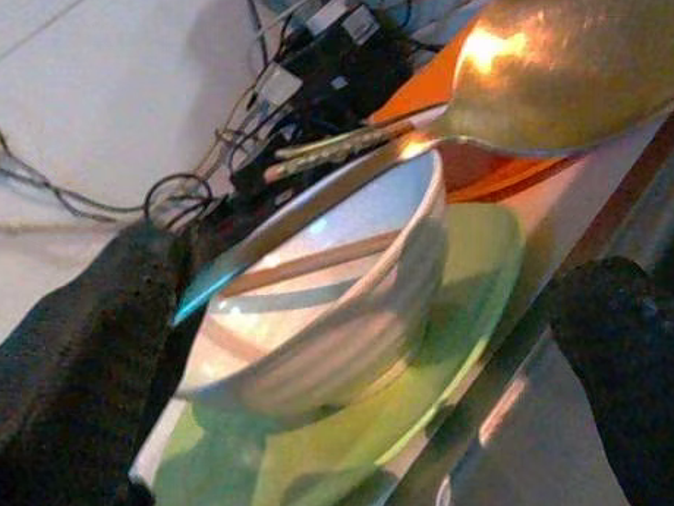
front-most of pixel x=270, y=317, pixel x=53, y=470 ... Pixel x=53, y=470.
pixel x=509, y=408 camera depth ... 206mm.
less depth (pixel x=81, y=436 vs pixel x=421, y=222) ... Pixel x=81, y=436.
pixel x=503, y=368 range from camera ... 222mm.
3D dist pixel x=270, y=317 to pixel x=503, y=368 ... 134mm.
